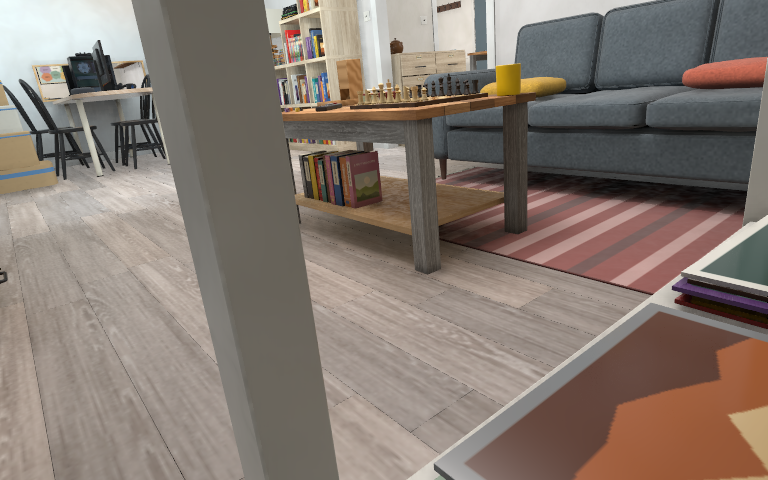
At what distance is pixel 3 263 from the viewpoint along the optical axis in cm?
202.7

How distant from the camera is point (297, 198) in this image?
2050mm

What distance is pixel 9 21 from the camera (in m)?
5.08

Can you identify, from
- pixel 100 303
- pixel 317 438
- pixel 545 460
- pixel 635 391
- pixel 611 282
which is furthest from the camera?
pixel 100 303

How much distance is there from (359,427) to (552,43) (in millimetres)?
2472

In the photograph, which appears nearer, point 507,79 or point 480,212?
point 507,79

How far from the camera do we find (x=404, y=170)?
127.58 inches

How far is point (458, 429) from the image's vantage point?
0.81 meters

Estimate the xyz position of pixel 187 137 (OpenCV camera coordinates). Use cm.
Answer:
(-7.6, -4.0, 18.2)

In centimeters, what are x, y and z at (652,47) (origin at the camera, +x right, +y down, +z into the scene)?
(126.2, -90.5, 221.8)

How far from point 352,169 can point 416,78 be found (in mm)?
2887

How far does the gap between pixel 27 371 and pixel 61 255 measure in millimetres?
1099

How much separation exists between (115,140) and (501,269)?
17.558ft

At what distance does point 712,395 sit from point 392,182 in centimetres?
188.8

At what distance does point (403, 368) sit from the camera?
1002 mm

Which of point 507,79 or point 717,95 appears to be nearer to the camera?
point 507,79

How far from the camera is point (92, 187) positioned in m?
3.85

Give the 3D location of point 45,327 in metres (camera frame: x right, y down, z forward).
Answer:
(-0.981, 0.254, 1.368)

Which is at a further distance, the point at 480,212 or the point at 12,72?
the point at 12,72

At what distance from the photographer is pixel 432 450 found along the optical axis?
30.42 inches

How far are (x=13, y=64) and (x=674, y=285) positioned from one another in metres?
6.67

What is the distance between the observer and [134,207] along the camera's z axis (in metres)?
2.91

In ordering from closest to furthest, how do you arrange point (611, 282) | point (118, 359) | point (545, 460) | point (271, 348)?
point (271, 348), point (545, 460), point (118, 359), point (611, 282)
